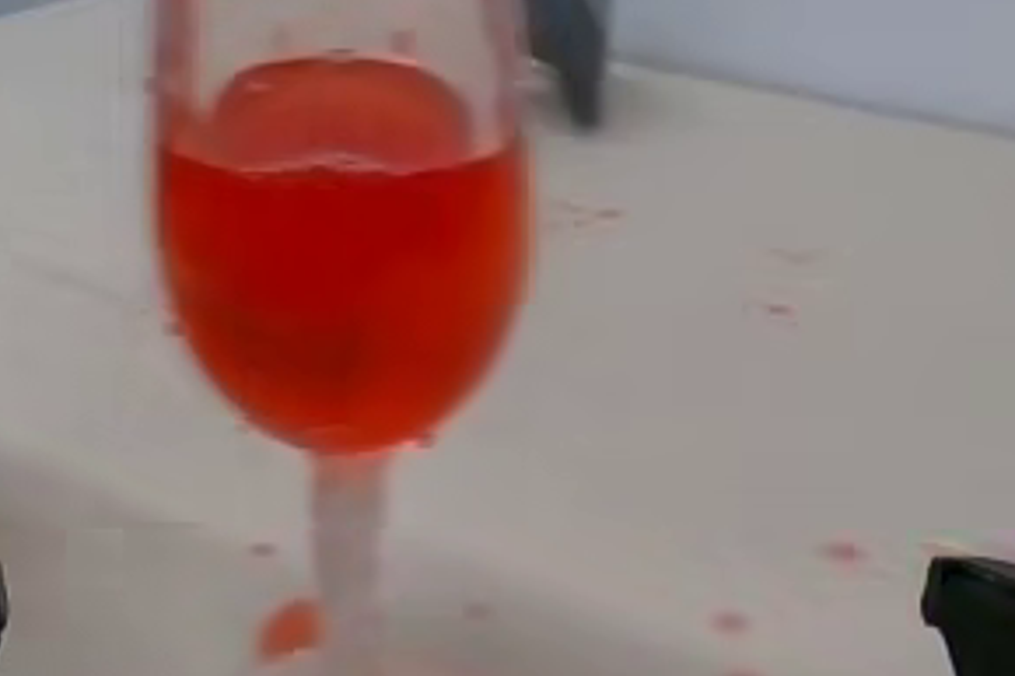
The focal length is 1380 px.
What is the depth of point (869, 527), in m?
0.382
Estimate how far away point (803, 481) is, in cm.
40.1
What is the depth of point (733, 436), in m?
0.422
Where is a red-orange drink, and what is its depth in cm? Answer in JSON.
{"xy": [341, 246], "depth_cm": 21.7}
